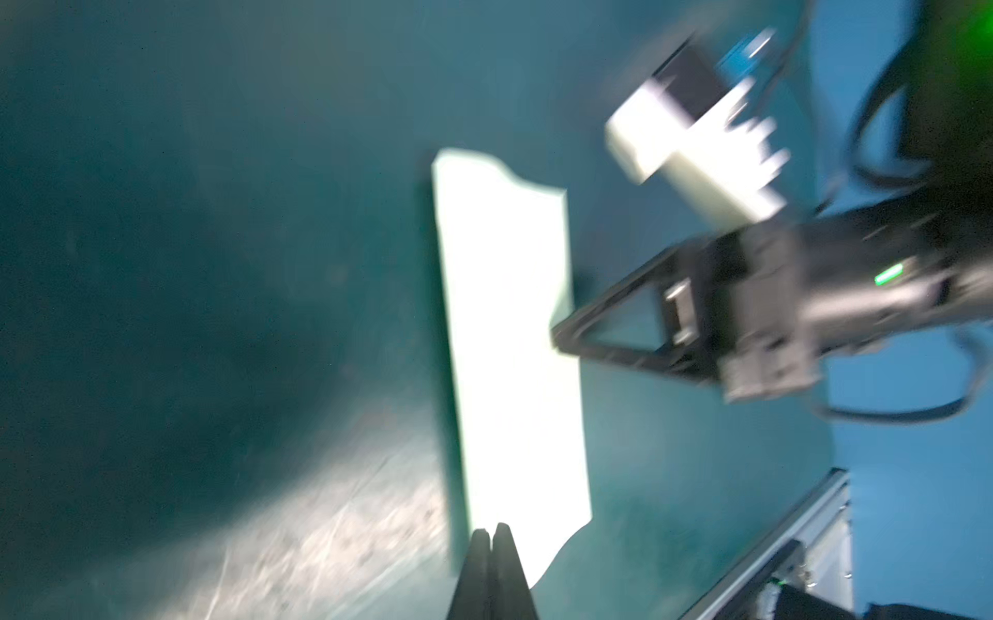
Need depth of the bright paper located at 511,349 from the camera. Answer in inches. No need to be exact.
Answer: 8 in
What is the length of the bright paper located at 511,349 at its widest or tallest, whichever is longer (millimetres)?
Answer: 224 mm
